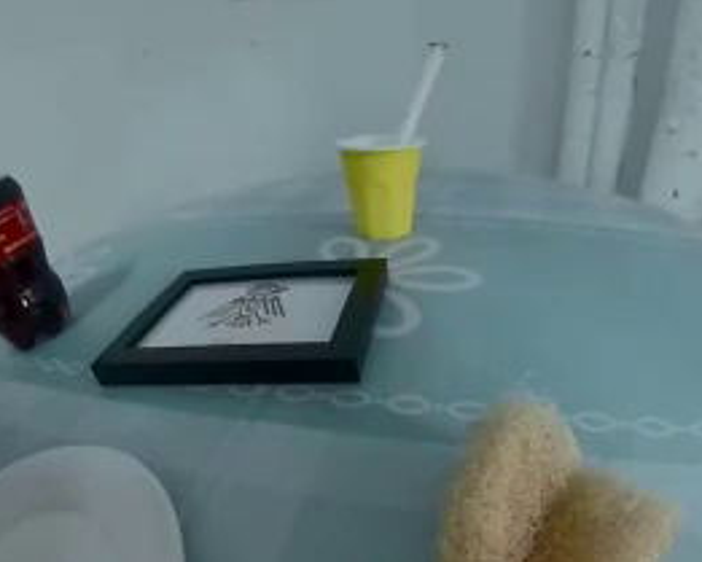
Distance, the spot at (552, 514) to point (412, 33)? A rough figure will do. approx. 81 cm
Please tell me the depth of point (418, 264) as seen from the camera. A rough figure will do. approx. 30 cm
Tell me the distance from the viewpoint to the spot at (552, 514). A rough figure will do. approx. 10 cm
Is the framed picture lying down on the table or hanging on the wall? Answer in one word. Lying
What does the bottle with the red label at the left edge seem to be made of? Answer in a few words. Clear plastic
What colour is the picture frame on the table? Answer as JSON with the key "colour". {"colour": "black"}
